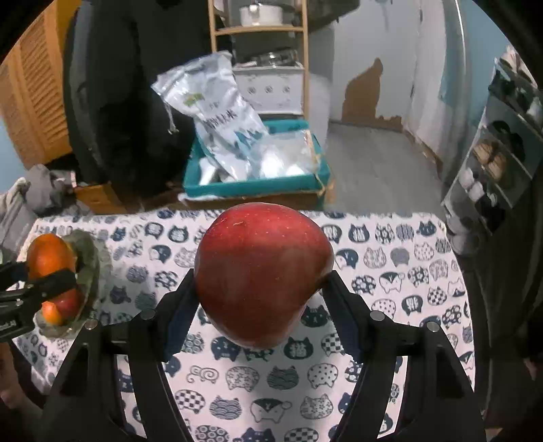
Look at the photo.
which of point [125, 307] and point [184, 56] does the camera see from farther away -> point [184, 56]
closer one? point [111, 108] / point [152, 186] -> point [111, 108]
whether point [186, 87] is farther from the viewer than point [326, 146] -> no
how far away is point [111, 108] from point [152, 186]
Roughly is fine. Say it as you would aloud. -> forty-six centimetres
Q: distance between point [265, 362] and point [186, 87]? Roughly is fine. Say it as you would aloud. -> fifty-five centimetres
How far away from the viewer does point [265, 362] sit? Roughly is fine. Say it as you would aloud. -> twenty-three centimetres
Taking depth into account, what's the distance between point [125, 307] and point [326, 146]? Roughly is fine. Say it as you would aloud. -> one hundred twenty-eight centimetres
